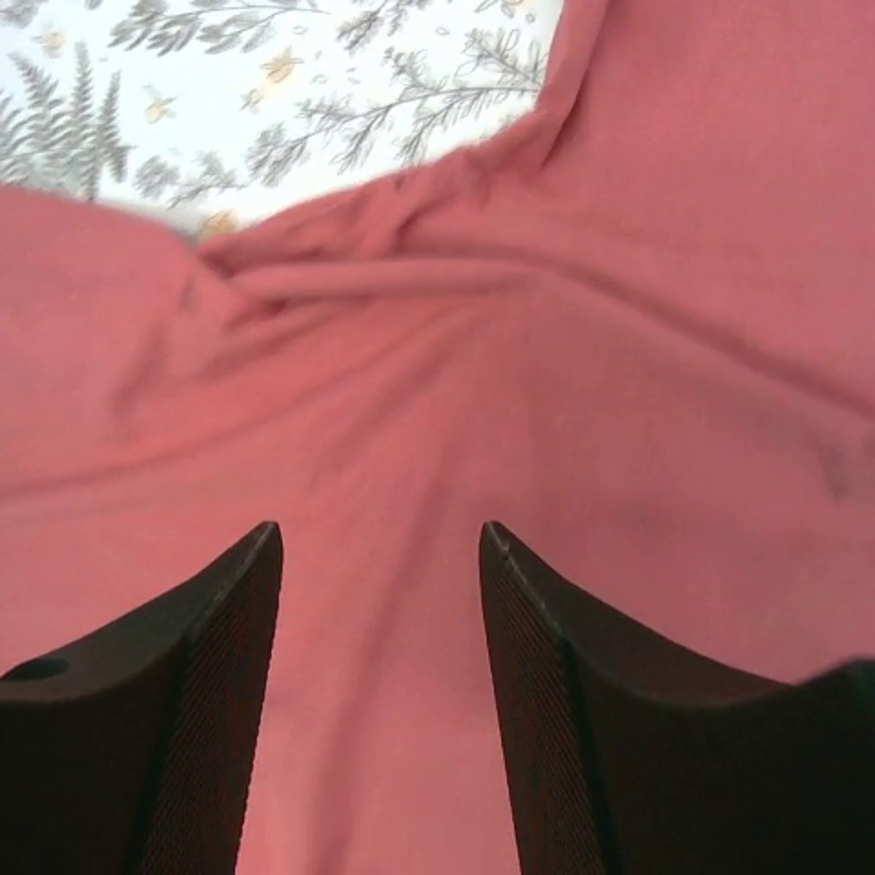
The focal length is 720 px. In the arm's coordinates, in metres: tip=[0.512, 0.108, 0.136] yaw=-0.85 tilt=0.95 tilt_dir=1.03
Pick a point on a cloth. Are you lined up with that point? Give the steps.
Cloth: at (649, 332)
Where the gripper would land, going straight down: (505, 504)
Gap right in the picture: about 0.048 m
Gap up in the picture: about 0.058 m
Picture right, in the arm's axes = (cos(yaw), sin(yaw)) = (cos(-0.85), sin(-0.85)) = (0.660, -0.751)
Picture up, in the arm's axes = (-sin(yaw), cos(yaw)) = (0.751, 0.660)
Move = gap right * picture right + gap up * picture up = 0.048 * (0.660, -0.751) + 0.058 * (0.751, 0.660) = (0.075, 0.002) m
Goal = tip + move = (0.512, 0.108) + (0.075, 0.002) = (0.587, 0.110) m
Distance to move = sqrt(0.075^2 + 0.002^2) = 0.075 m
Lined up (within 0.02 m)? 0.075 >= 0.02, so no
